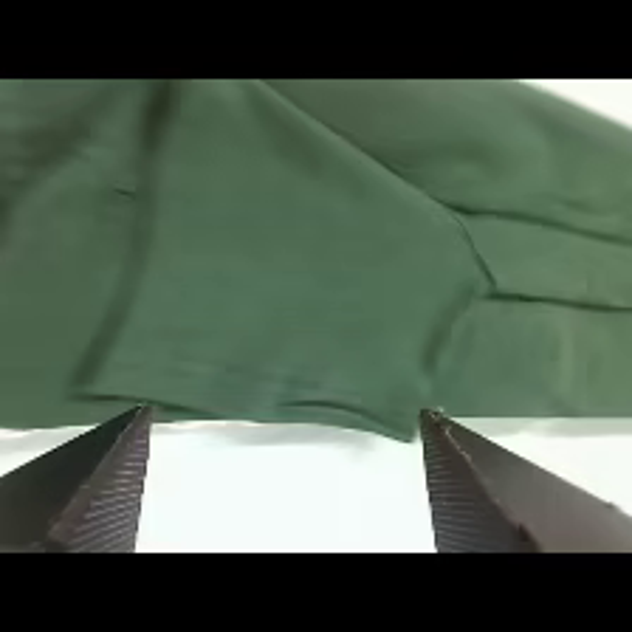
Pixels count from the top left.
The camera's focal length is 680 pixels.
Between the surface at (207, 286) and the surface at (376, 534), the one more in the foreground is the surface at (207, 286).
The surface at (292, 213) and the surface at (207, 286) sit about 52 mm from each other.
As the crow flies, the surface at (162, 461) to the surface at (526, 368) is 216 mm.
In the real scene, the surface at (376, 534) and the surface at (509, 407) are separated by 107 mm, point to point.
